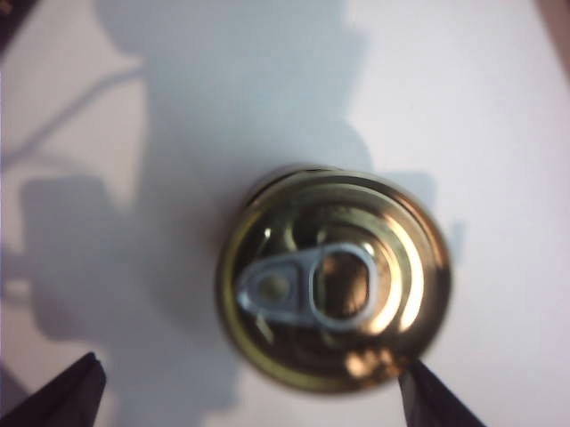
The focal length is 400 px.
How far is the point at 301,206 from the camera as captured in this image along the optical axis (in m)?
0.088

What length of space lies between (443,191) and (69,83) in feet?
0.477

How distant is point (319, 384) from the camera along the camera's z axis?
93 millimetres

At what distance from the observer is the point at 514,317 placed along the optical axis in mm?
173

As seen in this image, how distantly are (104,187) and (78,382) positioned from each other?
87 millimetres

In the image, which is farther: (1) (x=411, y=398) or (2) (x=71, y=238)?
(2) (x=71, y=238)

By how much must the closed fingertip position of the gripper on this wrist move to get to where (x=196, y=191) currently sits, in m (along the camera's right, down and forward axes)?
(-0.027, -0.045, 0.060)

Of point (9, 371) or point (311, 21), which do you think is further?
point (9, 371)

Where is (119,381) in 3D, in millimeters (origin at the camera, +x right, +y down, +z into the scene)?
(-71, 70, 169)

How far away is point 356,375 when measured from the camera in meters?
0.094

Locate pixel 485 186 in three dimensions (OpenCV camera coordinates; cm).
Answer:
(7.7, -1.0, 16.1)

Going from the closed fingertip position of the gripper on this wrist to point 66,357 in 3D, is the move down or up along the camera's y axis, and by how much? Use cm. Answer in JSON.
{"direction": "down", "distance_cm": 2.2}

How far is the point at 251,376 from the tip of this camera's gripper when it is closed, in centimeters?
8.4

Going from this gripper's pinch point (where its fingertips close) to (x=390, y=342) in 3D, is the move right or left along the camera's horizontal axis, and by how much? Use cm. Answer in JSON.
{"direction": "right", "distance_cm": 3.2}

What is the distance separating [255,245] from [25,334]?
13.0 cm

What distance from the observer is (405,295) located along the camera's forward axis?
3.60 inches

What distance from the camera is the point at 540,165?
16.0 cm

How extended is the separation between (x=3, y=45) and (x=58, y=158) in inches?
1.67

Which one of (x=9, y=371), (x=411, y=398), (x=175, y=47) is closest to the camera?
(x=411, y=398)

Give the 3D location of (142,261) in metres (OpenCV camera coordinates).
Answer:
(-0.058, 0.019, 0.160)

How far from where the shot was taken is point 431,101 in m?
0.153

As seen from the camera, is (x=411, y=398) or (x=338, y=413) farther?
(x=338, y=413)

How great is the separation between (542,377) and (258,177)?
15.4cm

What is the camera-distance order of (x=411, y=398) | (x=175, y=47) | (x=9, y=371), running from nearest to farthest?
(x=411, y=398), (x=175, y=47), (x=9, y=371)

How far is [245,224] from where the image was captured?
0.292 feet

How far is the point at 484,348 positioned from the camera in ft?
0.576

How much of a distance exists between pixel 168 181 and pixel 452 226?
11.3 centimetres
